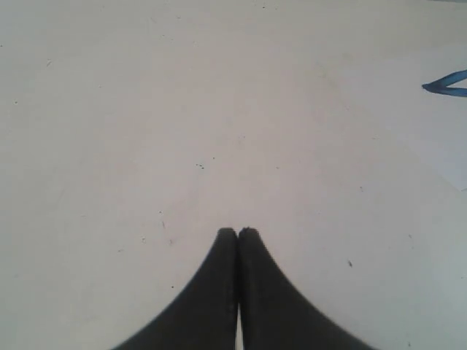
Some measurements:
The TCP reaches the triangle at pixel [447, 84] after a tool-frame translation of 26 cm right, 0 cm up and 34 cm forward.
